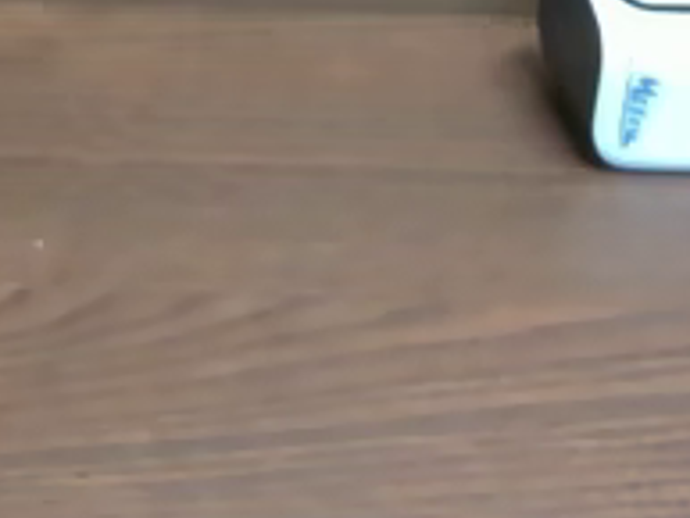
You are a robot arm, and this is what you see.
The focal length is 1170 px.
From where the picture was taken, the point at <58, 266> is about 40.6 cm away.
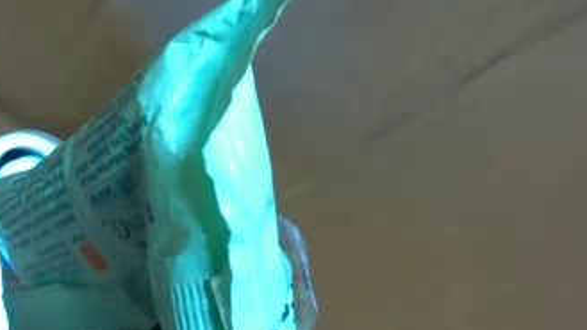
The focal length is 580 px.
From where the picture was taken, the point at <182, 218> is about 7.3 cm away.
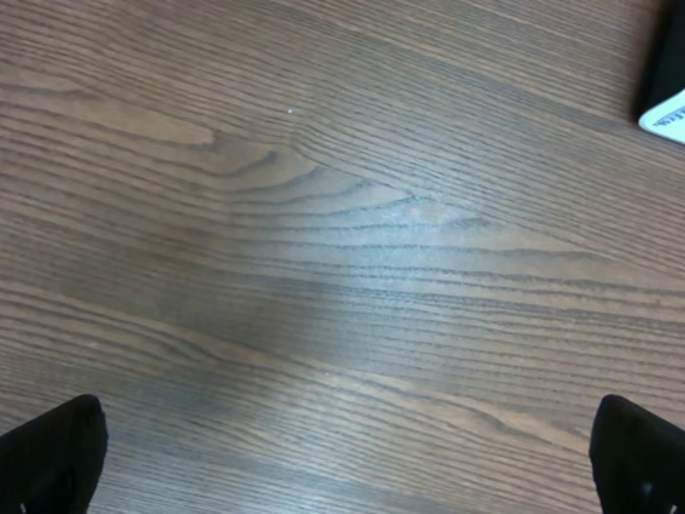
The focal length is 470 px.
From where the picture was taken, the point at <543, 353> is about 32.1 cm away.
